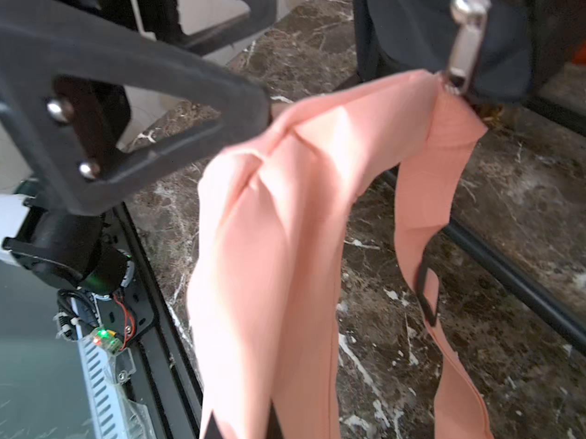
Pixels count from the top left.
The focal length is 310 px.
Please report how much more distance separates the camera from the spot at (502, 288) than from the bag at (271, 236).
About 22.8 cm further away.
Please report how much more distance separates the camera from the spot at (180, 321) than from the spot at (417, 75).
About 24.2 cm further away.
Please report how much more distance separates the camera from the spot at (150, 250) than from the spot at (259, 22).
About 25.5 cm further away.
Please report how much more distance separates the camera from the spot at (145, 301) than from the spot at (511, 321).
About 7.6 cm further away.
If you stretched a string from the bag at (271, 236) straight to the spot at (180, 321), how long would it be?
That's roughly 33.0 cm.
